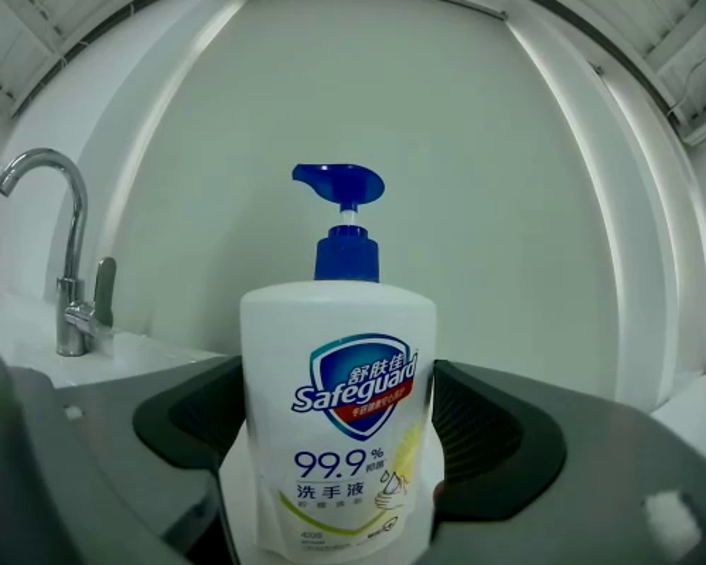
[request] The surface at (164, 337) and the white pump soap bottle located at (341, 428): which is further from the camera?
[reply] surface at (164, 337)
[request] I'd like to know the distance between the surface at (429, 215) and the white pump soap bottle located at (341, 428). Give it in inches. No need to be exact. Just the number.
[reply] 17
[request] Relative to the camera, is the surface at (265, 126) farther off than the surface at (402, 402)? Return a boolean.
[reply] True
